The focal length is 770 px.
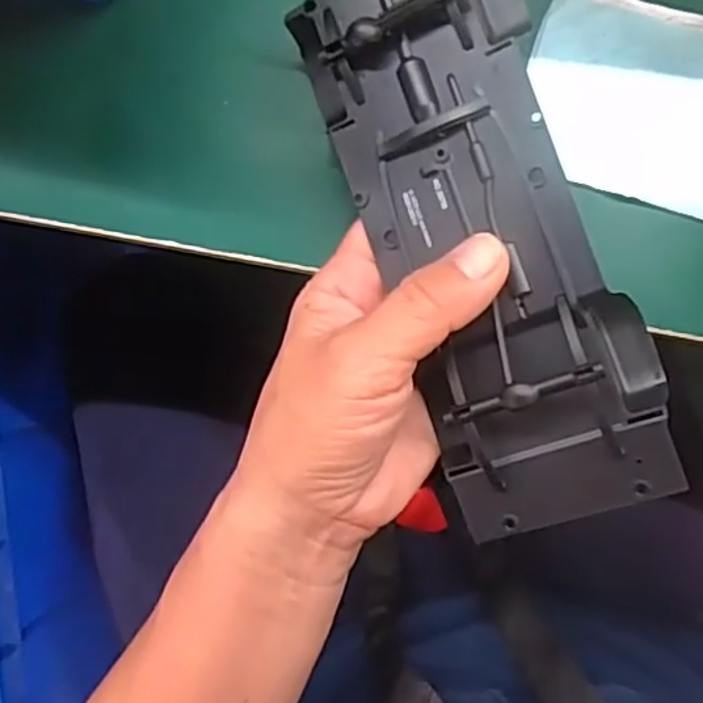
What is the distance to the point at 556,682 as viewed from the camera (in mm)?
345

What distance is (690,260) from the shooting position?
0.29m

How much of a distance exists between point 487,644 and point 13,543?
1.086 ft

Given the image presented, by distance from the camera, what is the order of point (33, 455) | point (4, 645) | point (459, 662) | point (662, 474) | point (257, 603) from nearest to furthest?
point (662, 474), point (257, 603), point (459, 662), point (4, 645), point (33, 455)

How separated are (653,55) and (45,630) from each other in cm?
52.2

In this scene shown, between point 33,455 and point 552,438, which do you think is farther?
point 33,455

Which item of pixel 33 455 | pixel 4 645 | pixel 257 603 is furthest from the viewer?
pixel 33 455

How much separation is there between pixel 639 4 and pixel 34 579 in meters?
0.51

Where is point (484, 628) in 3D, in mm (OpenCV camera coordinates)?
(68, 140, 391)

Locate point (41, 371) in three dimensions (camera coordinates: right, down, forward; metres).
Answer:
(-0.225, 0.015, 0.568)

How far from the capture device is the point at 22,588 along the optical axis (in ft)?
1.75

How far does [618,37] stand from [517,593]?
268 millimetres

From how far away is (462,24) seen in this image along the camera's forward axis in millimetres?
245

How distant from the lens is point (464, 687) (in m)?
0.35

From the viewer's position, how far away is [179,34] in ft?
0.99

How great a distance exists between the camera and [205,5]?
0.30 metres

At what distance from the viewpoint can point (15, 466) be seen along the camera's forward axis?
54.1 cm

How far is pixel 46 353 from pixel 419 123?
0.41 meters

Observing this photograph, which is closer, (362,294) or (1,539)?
(362,294)

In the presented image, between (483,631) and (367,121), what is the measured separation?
260 millimetres

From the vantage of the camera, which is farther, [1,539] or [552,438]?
[1,539]

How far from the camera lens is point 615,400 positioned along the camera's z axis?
24.2 centimetres

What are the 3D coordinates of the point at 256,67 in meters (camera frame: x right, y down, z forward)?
(-0.037, -0.111, 0.301)
